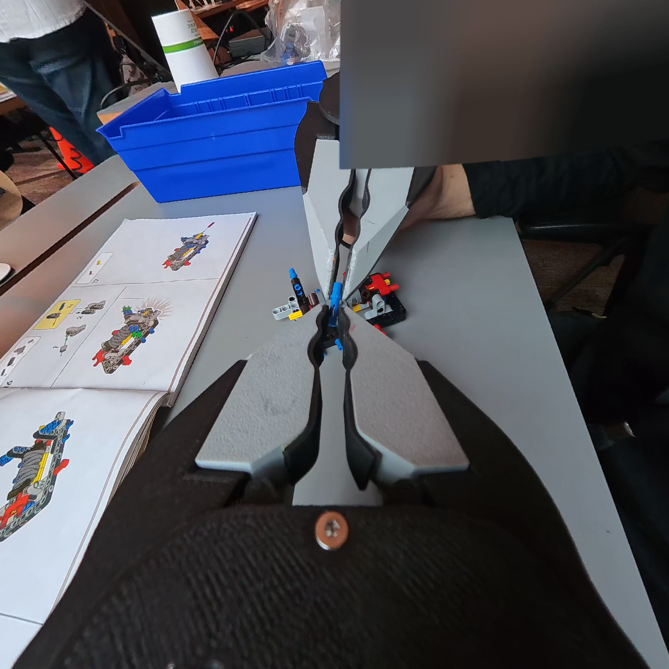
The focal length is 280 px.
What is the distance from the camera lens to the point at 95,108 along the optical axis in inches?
36.31

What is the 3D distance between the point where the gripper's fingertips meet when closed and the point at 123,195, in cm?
53.5

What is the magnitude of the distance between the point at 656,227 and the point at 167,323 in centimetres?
41.8

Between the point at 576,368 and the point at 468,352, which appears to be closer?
the point at 468,352

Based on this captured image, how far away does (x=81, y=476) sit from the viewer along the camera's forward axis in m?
0.178

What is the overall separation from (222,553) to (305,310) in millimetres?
184

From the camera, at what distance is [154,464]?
2.53 inches

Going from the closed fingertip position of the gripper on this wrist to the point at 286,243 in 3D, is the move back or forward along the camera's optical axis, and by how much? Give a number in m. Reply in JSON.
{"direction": "forward", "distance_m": 0.174}

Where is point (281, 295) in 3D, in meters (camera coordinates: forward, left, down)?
(0.274, 0.052, -0.038)

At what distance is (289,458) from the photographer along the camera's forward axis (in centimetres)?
6.8

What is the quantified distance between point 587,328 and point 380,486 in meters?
0.388

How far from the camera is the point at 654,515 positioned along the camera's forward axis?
0.538 ft

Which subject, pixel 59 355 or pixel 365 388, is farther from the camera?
pixel 59 355

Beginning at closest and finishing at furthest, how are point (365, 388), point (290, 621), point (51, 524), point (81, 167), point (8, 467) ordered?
point (290, 621) → point (365, 388) → point (51, 524) → point (8, 467) → point (81, 167)

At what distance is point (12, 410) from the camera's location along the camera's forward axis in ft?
0.702

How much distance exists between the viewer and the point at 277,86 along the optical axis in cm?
47.3

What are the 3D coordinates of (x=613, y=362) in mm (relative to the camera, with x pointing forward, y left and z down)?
(222, -221, 22)

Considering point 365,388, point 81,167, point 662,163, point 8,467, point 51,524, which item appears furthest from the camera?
point 81,167

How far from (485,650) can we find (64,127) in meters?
1.583

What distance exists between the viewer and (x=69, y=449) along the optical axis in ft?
0.627

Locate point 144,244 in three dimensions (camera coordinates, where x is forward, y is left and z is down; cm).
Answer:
(35.8, 24.2, -11.4)

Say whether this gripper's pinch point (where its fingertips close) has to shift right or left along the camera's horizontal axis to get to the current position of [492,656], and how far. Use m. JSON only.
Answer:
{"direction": "right", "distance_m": 0.021}

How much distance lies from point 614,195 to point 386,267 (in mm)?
262

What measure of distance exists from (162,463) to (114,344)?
248mm

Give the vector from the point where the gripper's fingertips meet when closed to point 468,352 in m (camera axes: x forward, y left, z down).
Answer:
(0.057, -0.100, 0.029)

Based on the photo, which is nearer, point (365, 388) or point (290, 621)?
point (290, 621)

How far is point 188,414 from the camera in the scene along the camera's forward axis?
76mm
